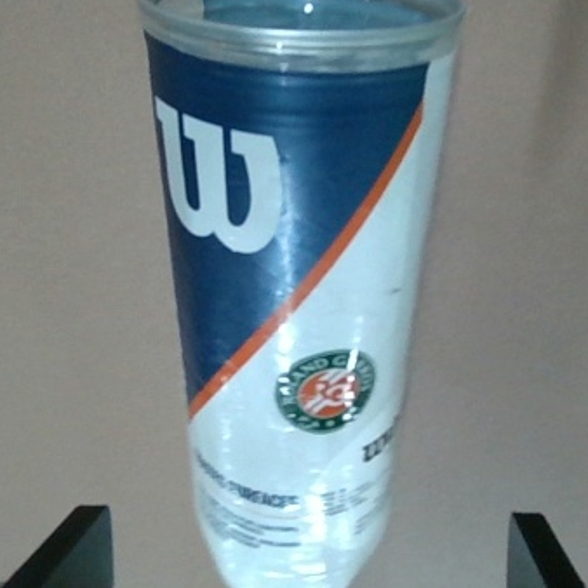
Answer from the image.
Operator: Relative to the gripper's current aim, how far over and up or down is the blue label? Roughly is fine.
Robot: That's 0.01 m to the left and 0.09 m up.
